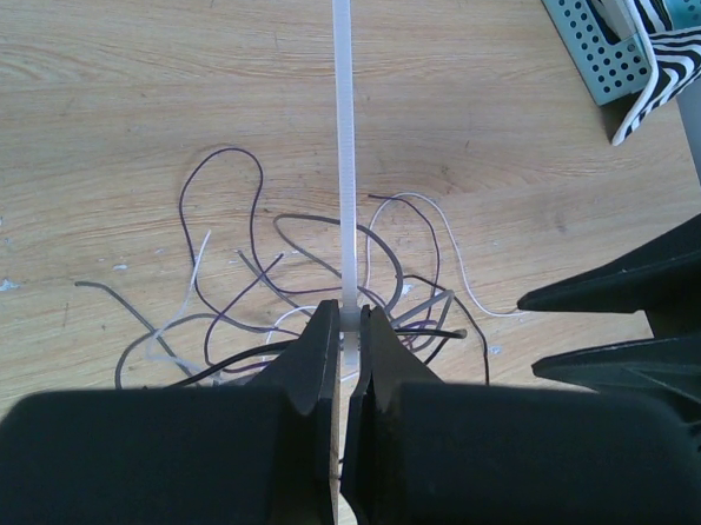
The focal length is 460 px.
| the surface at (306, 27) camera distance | 41.8 cm |
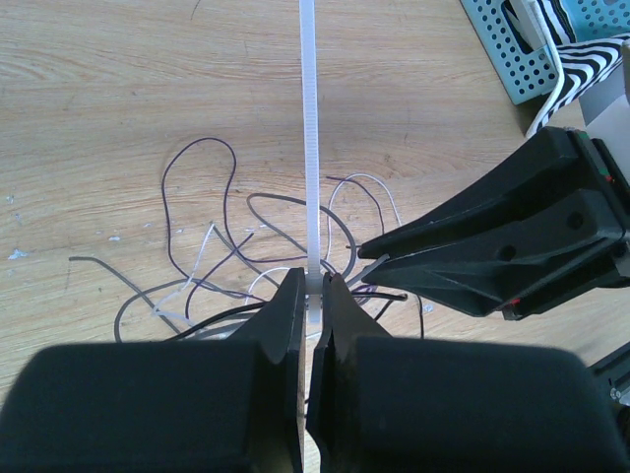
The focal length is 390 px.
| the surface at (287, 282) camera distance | 12.7 cm |
